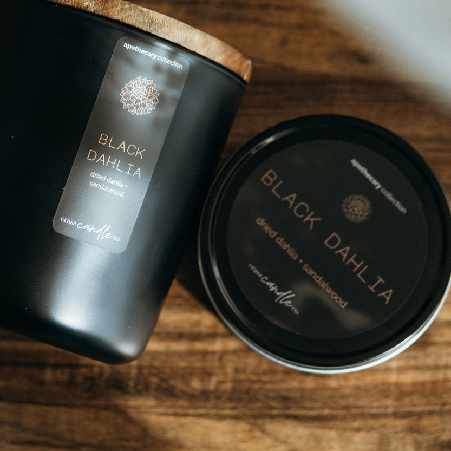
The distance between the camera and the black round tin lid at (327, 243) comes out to 235 mm.
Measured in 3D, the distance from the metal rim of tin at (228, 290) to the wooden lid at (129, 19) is 94 mm.
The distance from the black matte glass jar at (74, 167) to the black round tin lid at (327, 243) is 87 mm.
